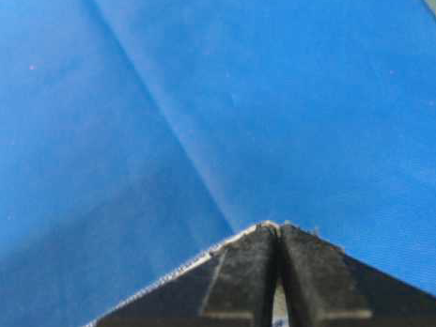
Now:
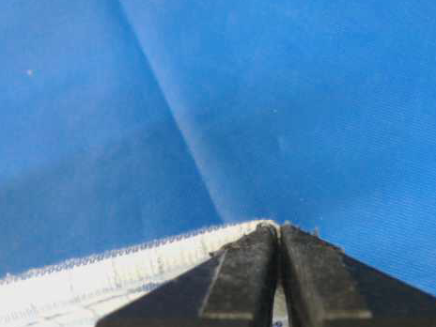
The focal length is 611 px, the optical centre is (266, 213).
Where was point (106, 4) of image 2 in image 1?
[81, 4]
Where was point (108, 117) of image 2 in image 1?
[89, 88]
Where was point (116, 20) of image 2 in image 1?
[90, 15]
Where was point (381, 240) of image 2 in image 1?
[319, 157]
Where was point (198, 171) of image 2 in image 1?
[164, 121]
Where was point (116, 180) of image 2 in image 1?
[99, 135]
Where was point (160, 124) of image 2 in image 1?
[131, 89]
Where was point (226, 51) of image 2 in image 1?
[180, 27]
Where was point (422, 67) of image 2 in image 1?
[340, 21]
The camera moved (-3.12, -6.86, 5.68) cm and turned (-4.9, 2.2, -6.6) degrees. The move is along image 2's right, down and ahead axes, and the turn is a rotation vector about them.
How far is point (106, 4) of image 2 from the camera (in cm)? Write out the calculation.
Match in image 1: (81, 4)
Lens distortion: small
With the camera's turn undone = (81, 4) rotated by (4.9, -2.2, 6.6) degrees = (78, -82)
Parallax in y = -82 - 4 = -86 px
Pixels from centre = -82 - 213 = -295 px
Depth = (focal length * move down - pixels from centre * move ahead) / parallax = (611 * (-6.86) - (-295) * 5.68) / (-86) = (-4191.46 - (-1675.6)) / (-86) = -2515.86 / (-86) = 29.3 cm
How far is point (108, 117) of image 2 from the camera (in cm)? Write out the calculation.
Match in image 1: (89, 88)
Lens distortion: small
With the camera's turn undone = (89, 88) rotated by (4.9, -2.2, 6.6) degrees = (78, 9)
Parallax in y = 9 - 117 = -108 px
Pixels from centre = 9 - 213 = -204 px
Depth = (focal length * move down - pixels from centre * move ahead) / parallax = (611 * (-6.86) - (-204) * 5.68) / (-108) = (-4191.46 - (-1158.72)) / (-108) = -3032.74 / (-108) = 28.1 cm
